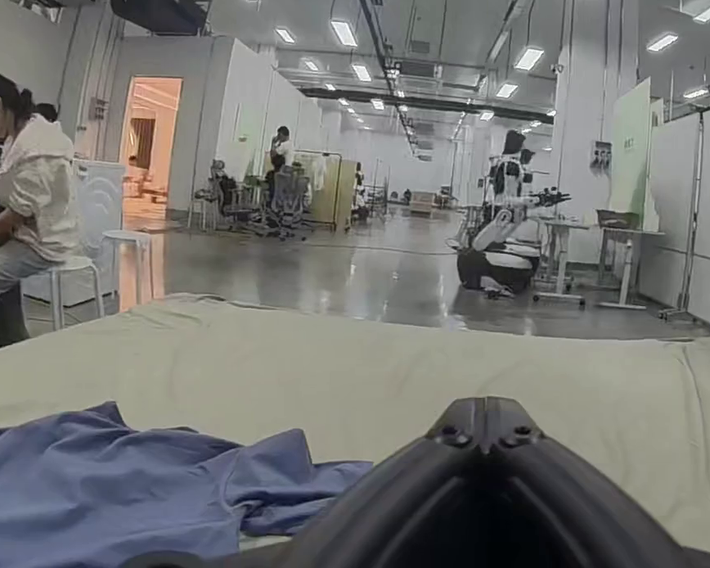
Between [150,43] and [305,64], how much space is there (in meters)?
3.111

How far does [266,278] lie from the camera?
4.436 meters

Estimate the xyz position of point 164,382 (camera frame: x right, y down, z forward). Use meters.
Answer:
(-0.359, 0.187, 0.830)

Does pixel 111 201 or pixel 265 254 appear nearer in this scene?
pixel 111 201

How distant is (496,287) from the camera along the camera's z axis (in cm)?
407.4

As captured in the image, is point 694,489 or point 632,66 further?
point 632,66

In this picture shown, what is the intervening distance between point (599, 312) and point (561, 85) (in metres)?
3.905

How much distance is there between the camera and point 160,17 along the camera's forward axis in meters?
6.295

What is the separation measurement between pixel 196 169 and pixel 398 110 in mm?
3728

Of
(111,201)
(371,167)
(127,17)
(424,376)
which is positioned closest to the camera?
(424,376)

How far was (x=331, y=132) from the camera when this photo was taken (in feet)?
27.525

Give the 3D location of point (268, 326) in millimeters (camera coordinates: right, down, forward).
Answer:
(-230, 113, 1235)

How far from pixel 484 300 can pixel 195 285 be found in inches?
99.00

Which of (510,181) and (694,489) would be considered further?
(510,181)

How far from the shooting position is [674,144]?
11.029 feet

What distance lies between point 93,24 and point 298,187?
4.591 m

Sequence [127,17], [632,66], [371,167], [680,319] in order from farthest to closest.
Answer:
1. [371,167]
2. [127,17]
3. [632,66]
4. [680,319]

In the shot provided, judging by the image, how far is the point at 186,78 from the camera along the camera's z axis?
23.276 feet

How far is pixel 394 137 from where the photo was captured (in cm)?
828.3

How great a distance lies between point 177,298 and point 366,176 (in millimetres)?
7312

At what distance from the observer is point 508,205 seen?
411.0 cm

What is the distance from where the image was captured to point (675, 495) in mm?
483

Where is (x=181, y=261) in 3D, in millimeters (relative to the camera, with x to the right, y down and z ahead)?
(-1840, -180, 4778)
